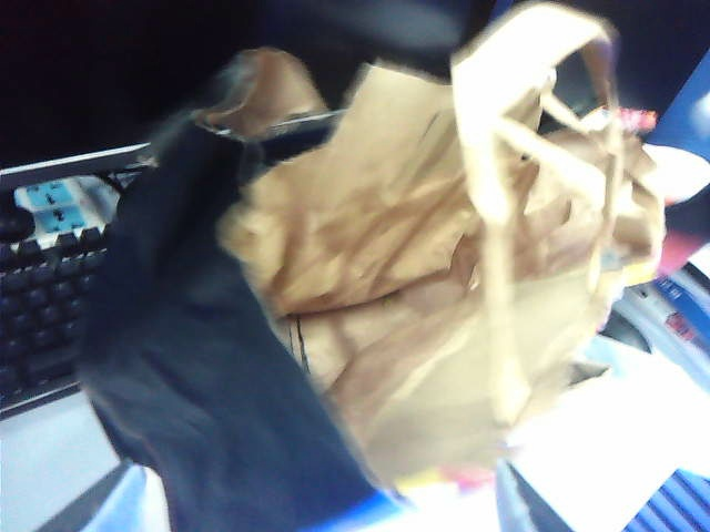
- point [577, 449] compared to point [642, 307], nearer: Point [577, 449].
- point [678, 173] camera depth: 0.748m.
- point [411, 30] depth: 0.540m.
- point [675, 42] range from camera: 0.686m.
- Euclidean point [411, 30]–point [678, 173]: 0.477m.
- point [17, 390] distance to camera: 0.356m.
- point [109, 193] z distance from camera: 0.541m.
